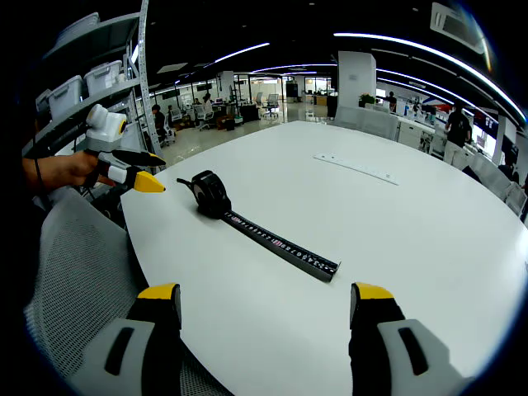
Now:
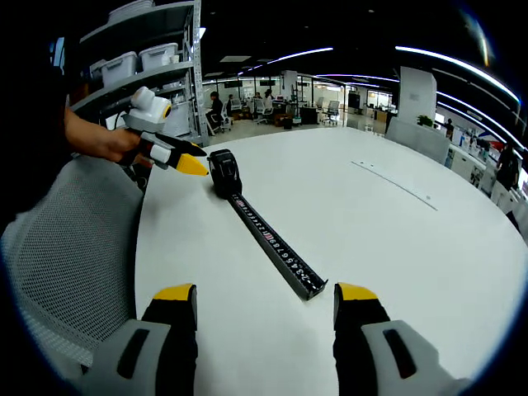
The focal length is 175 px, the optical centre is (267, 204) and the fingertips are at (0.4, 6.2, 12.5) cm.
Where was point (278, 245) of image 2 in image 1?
[289, 248]
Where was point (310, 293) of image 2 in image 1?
[331, 275]
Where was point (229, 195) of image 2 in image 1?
[222, 215]
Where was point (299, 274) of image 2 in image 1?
[316, 265]
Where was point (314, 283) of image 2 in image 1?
[330, 267]
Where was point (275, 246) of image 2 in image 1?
[288, 249]
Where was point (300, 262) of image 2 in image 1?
[313, 256]
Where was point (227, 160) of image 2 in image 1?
[214, 182]
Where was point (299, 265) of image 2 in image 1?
[313, 258]
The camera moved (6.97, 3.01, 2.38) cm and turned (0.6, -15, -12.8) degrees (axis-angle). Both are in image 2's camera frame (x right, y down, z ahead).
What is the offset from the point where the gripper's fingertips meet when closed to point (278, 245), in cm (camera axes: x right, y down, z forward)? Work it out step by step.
Match in image 1: (289, 248)
Lens distortion: small
Without the rotation = (289, 248) rotated by (-0.6, 15, 12.8) degrees = (326, 262)
Shift in x = 326 - 278 = 48 px
Pixels from centre = 326 - 267 = 59 px
Depth = (focal length * move right - pixels from centre * move ahead) / shift = (175 * 6.97 - 59 * 2.38) / 48 = (1219.75 - 140.42) / 48 = 1079.33 / 48 = 22.5 cm
Right of the camera ≈ 1.5 cm
Down from the camera ≈ 5.4 cm
Offset = (right, down, depth) - fingertips = (1.5, 5.4, 22.5) - (0.4, 6.2, 12.5) = (1.1, -0.8, 10.0) cm
Between the fingers? no
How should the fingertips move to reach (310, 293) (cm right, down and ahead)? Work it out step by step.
Match in image 1: (331, 275)
Lens distortion: large, but it has little effect on this depth
Without the rotation = (331, 275) rotated by (-0.6, 15, 12.8) degrees = (369, 306)
Shift in x = 369 - 310 = 59 px
Pixels from centre = 369 - 267 = 102 px
Depth = (focal length * move right - pixels from centre * move ahead) / shift = (175 * 6.97 - 102 * 2.38) / 59 = (1219.75 - 242.76) / 59 = 976.99 / 59 = 16.6 cm
Right of the camera ≈ 4.7 cm
Down from the camera ≈ 9.5 cm
Offset = (right, down, depth) - fingertips = (4.7, 9.5, 16.6) - (0.4, 6.2, 12.5) = (4.3, 3.3, 4.1) cm
Between the fingers? no
